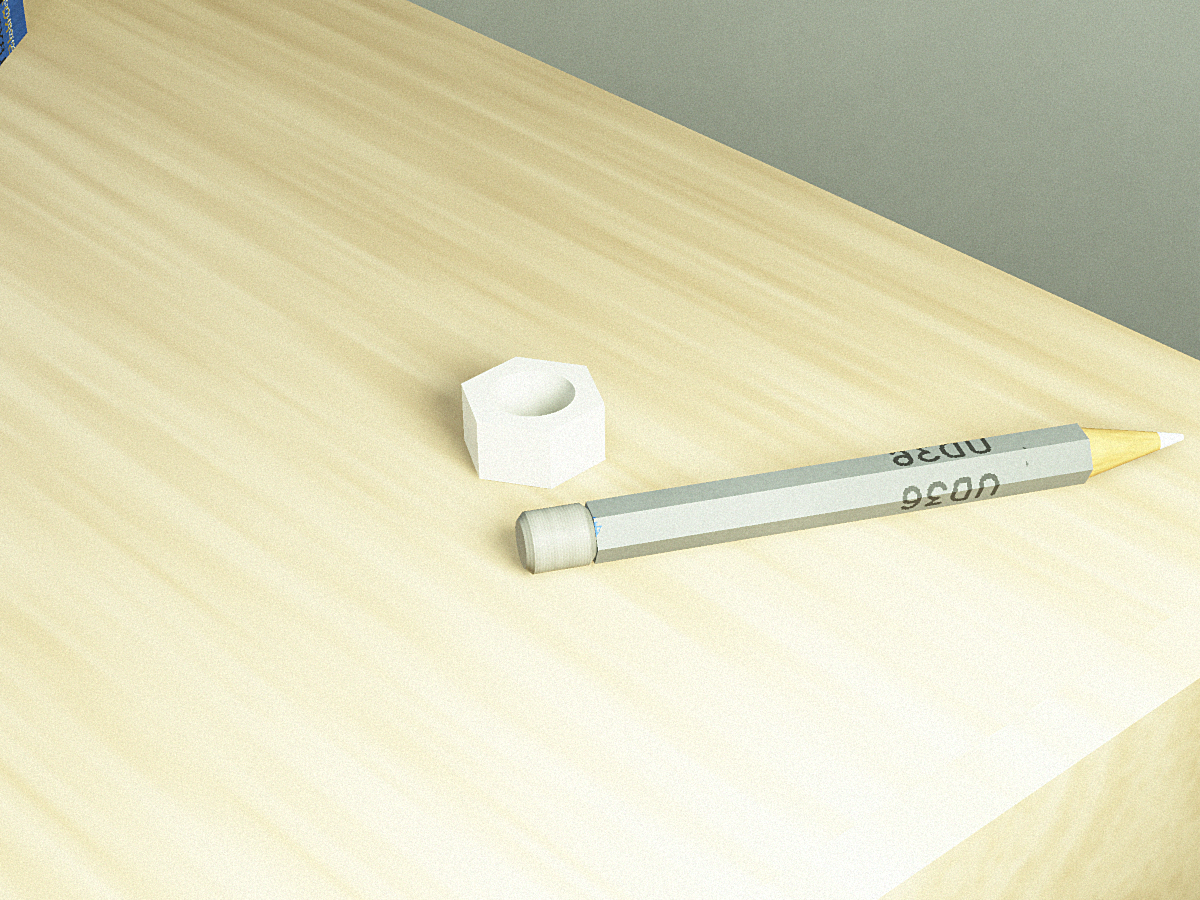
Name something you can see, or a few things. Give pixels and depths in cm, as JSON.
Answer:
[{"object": "nut", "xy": [533, 422], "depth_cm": 39.5}]

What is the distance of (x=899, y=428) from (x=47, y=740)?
0.452 feet

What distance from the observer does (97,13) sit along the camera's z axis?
0.55 metres

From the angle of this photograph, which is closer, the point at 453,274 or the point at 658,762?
the point at 658,762

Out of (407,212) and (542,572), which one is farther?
(407,212)

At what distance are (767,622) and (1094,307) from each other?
680mm

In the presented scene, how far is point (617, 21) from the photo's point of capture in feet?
3.41

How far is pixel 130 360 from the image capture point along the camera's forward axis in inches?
17.02

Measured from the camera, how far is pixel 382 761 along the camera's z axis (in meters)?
0.35

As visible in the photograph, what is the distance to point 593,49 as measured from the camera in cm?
105.0

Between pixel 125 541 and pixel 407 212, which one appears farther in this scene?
pixel 407 212

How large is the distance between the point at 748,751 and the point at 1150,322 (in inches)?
27.74

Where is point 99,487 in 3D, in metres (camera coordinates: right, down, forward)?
(-0.074, 0.006, 0.402)

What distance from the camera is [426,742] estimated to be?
0.35 metres

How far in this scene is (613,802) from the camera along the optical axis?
1.113 ft

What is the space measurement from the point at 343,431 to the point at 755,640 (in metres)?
0.08

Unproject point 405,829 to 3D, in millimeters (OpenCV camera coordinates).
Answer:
(-24, 47, 336)

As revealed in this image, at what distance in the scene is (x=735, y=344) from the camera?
43.3cm
